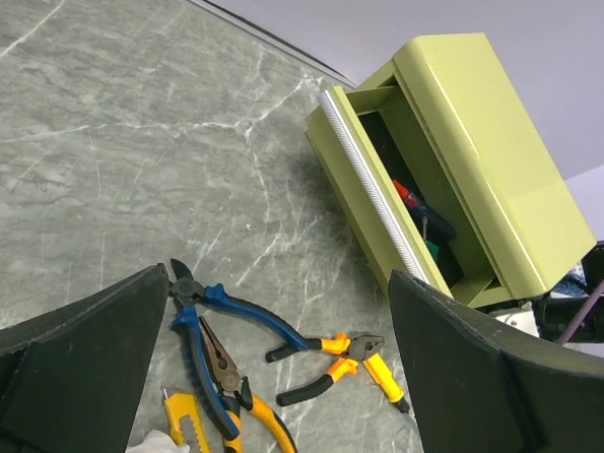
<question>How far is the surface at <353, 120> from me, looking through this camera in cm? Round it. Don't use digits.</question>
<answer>thirty-six centimetres</answer>
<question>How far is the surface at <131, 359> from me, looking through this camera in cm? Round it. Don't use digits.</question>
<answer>twelve centimetres</answer>
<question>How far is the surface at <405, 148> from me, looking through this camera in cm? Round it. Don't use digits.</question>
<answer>forty-seven centimetres</answer>
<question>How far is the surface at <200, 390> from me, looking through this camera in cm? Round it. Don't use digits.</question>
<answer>thirty-one centimetres</answer>
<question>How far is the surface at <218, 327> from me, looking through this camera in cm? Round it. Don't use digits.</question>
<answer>thirty-six centimetres</answer>
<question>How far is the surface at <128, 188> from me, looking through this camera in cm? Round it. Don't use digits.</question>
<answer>thirty-five centimetres</answer>
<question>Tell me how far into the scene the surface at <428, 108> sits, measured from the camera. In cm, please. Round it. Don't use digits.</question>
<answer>forty centimetres</answer>
